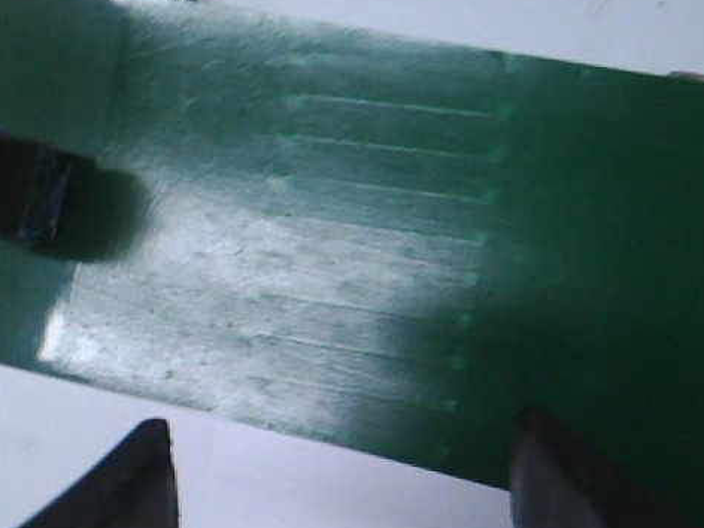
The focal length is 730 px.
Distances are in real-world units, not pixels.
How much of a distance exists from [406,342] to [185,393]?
0.080 m

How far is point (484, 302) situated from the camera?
24.8 cm

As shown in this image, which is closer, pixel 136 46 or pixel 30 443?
pixel 136 46

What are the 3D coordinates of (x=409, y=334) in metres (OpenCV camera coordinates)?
(0.020, 0.024, 0.250)

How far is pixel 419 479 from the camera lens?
315mm

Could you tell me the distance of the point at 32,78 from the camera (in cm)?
27.1

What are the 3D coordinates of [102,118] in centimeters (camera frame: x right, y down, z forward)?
(-9.1, -5.3, 26.7)

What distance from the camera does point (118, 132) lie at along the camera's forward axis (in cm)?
26.6

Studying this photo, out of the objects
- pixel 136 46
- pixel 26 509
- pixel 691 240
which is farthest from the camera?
pixel 26 509

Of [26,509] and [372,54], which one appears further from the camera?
[26,509]

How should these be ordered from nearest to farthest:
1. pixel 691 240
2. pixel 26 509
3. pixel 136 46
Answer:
pixel 691 240 < pixel 136 46 < pixel 26 509

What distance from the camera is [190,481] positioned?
1.075 feet

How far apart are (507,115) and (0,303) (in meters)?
0.193

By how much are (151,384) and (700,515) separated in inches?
7.35

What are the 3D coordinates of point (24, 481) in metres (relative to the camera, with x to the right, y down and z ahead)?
(-0.150, 0.099, 0.335)

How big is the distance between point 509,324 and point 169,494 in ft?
0.529

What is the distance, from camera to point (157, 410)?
331mm

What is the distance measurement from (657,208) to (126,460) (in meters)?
0.201

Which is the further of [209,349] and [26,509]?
[26,509]

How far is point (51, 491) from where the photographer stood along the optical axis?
334 mm

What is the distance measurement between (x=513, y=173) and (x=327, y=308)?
0.078m

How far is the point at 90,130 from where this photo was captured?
268 mm

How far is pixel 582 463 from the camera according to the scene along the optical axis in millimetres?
95
